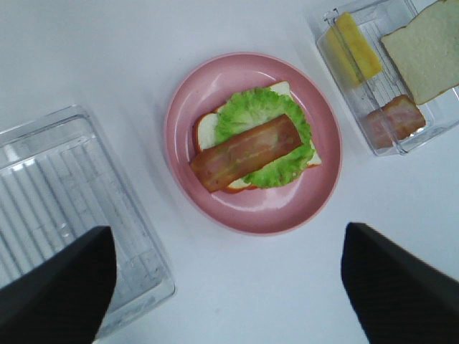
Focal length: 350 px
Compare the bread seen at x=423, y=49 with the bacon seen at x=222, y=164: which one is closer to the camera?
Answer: the bacon
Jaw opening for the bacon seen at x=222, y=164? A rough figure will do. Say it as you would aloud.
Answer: four centimetres
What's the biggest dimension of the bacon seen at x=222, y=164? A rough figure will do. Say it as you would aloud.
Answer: twelve centimetres
